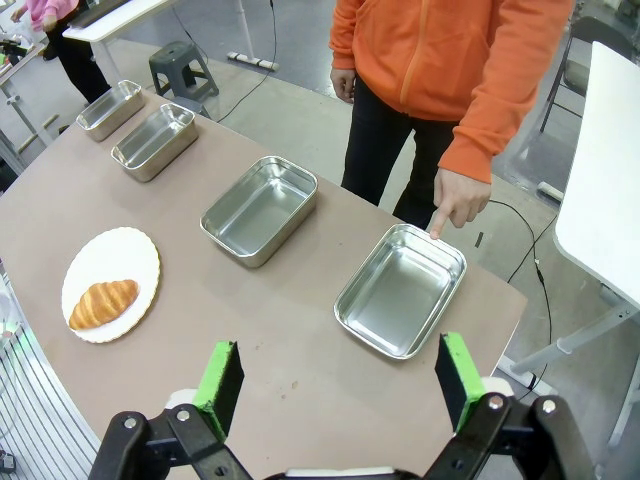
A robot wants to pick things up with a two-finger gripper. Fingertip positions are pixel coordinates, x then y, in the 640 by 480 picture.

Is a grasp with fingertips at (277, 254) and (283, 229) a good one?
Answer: No

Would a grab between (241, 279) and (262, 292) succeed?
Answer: No

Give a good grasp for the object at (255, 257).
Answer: [[268, 232], [282, 262]]

